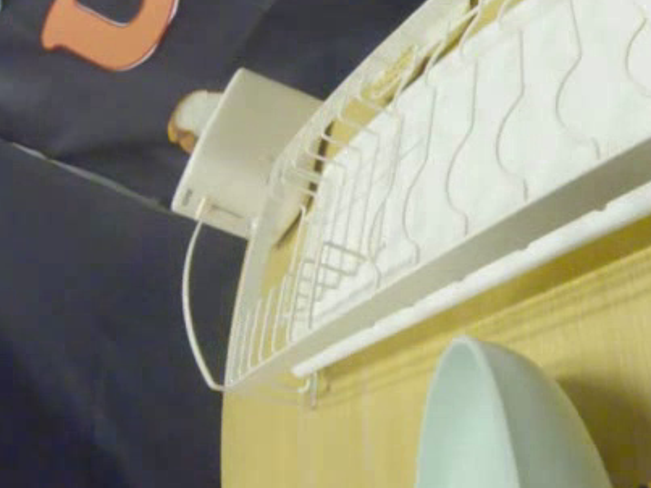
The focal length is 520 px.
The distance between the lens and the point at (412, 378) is 29.0 cm.
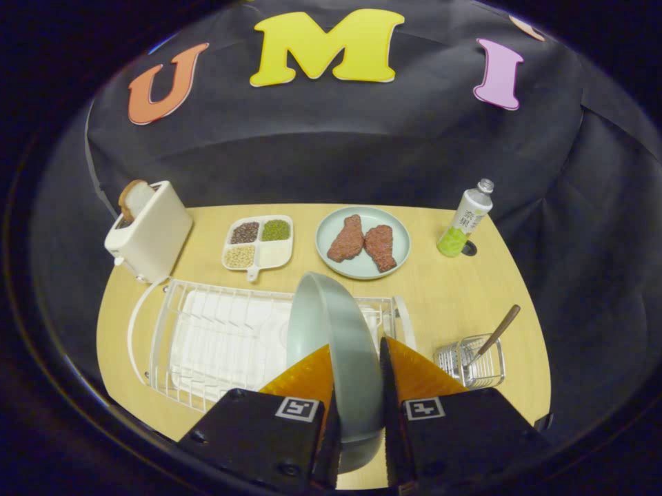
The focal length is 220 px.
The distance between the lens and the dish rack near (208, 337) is 32.6 cm.
